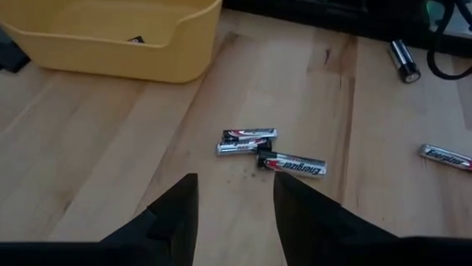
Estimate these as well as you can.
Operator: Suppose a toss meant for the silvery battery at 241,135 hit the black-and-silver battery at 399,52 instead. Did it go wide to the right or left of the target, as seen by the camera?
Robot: right
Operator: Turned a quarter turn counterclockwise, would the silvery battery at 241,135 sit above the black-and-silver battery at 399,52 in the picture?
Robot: no
